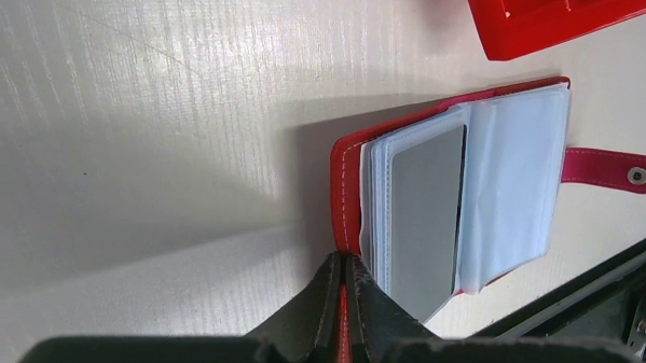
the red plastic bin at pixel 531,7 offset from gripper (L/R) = 60 millimetres to the right
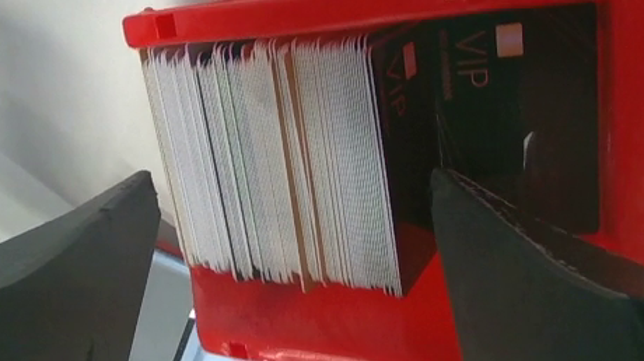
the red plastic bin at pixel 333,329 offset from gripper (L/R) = 14 millimetres to the right
